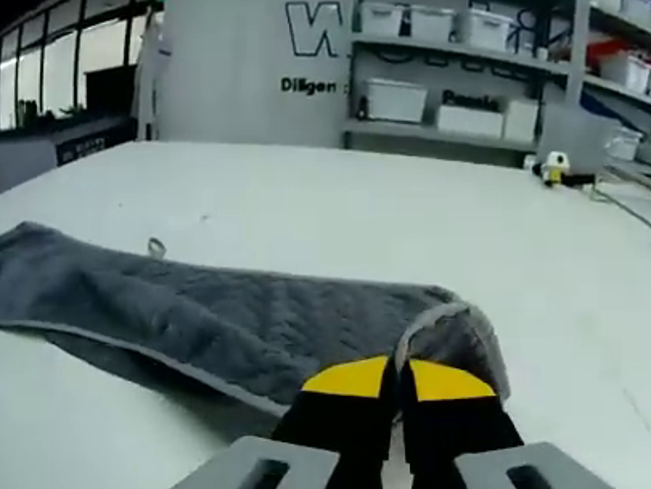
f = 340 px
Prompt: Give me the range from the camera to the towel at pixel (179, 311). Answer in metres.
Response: about 0.28 m

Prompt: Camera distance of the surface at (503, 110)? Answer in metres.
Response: about 2.04 m

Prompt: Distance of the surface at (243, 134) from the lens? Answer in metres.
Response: about 2.70 m

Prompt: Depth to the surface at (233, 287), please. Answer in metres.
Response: about 0.34 m

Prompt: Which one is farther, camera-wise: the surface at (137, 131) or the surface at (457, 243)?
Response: the surface at (137, 131)

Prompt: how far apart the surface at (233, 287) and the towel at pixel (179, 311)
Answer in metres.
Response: about 0.07 m

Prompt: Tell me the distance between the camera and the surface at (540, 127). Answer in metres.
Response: about 1.97 m

